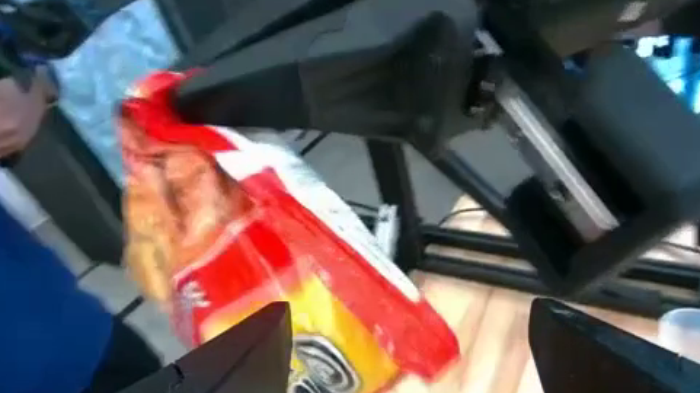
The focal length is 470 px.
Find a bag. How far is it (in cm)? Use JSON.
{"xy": [248, 239], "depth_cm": 11.4}
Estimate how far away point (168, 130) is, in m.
0.120
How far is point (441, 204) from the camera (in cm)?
73.8
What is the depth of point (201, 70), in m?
0.121
